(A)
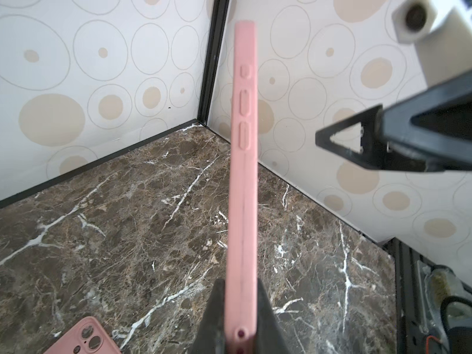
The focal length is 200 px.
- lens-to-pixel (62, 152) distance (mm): 437
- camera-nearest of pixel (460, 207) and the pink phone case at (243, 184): pink phone case at (243, 184)
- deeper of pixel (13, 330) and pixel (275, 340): pixel (13, 330)
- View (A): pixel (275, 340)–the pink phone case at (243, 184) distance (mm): 47
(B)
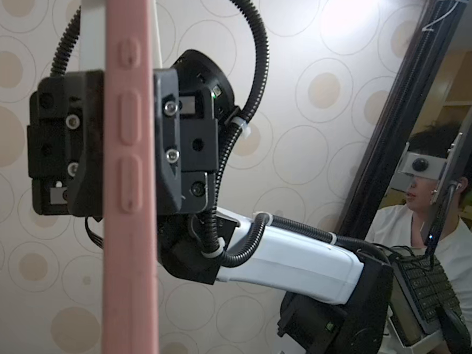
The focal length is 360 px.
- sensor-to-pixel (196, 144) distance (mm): 212
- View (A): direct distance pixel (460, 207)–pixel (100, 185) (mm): 826
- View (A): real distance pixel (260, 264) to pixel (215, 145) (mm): 366
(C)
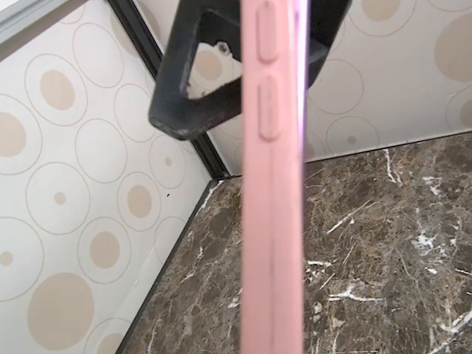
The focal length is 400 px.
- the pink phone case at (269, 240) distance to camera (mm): 69
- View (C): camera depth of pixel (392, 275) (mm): 482
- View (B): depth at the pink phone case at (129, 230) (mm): 69
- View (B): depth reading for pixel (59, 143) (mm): 177
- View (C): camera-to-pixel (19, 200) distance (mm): 580
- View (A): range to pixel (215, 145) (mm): 635
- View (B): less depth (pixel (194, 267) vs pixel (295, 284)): pixel (194, 267)
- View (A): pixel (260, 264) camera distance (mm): 410
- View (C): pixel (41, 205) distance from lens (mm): 603
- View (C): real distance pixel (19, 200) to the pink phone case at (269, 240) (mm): 597
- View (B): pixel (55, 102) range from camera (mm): 167
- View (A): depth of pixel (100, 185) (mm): 434
